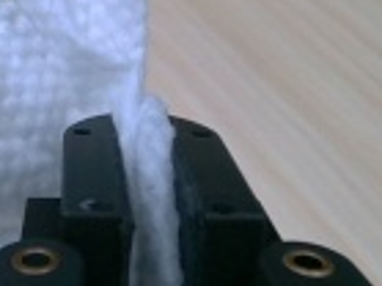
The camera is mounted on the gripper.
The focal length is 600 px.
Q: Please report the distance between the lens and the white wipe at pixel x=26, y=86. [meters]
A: 0.114
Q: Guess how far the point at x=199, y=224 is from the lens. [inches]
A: 3.0
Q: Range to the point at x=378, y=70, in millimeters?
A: 262
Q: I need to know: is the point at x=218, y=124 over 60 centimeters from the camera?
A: no
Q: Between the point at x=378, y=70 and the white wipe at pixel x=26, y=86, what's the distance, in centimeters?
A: 18.3
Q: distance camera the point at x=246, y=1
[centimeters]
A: 27.4
